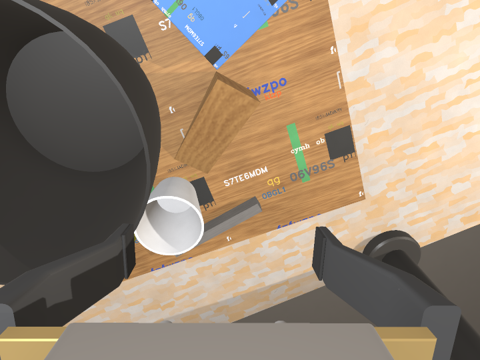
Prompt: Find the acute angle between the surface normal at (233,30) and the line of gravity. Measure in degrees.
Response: 27

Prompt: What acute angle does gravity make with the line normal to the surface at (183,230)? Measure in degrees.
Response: 81

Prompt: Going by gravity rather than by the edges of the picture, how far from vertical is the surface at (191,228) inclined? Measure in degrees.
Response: 9

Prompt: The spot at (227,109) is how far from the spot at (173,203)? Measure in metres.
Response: 0.17

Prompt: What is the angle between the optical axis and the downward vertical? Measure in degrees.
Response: 25

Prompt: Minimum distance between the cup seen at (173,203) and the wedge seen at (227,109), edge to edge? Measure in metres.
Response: 0.02

